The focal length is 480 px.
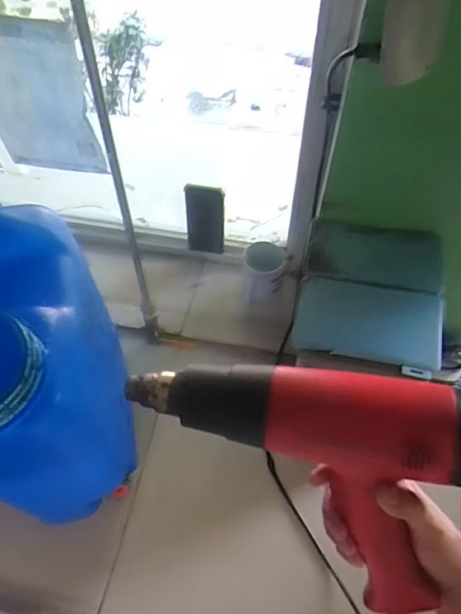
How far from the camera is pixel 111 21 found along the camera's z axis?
2443 millimetres

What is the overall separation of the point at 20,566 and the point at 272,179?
2.518ft

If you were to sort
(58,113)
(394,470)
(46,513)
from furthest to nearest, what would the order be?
(58,113) → (46,513) → (394,470)

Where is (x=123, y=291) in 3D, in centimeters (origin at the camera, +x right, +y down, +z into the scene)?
(-22.0, -3.1, 98.1)

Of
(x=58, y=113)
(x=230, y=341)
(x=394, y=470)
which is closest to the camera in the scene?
(x=394, y=470)

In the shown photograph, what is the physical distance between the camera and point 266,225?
0.95 meters

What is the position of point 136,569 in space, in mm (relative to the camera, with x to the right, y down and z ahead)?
(-142, 396, 719)

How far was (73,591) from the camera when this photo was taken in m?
0.70

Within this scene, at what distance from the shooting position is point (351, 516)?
37.2 cm

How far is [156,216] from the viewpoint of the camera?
39.89 inches

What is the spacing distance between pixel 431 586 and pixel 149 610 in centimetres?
47.7

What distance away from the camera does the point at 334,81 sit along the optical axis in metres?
0.60

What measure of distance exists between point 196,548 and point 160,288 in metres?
0.48

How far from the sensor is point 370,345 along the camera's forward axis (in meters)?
0.58

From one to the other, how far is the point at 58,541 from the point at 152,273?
0.51m

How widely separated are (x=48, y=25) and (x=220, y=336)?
0.58 meters

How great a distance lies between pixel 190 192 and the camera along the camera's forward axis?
90.3 cm

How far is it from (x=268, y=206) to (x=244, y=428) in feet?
2.03

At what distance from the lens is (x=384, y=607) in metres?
0.38

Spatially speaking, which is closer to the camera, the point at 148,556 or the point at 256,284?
the point at 148,556

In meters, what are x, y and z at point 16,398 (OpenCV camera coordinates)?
(-0.190, 0.081, 0.421)

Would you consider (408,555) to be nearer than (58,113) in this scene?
Yes

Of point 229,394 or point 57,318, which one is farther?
point 57,318
